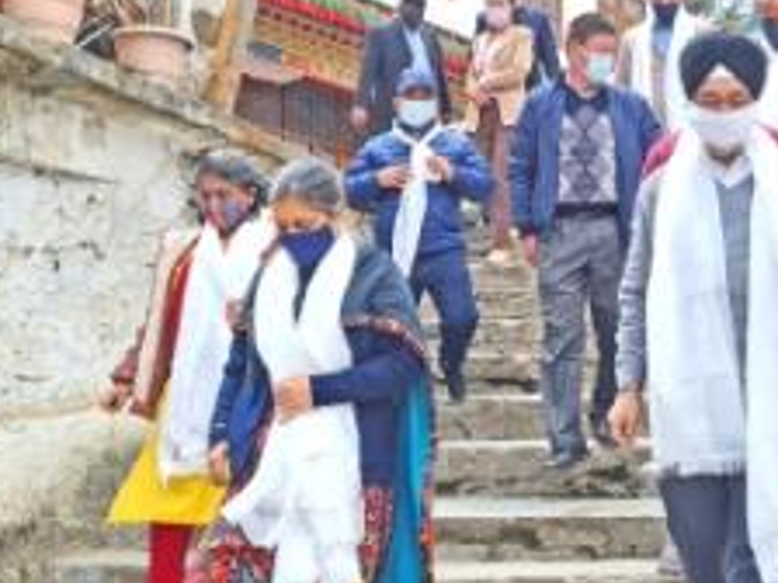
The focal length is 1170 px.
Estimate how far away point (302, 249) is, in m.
2.66
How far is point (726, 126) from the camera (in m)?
2.65
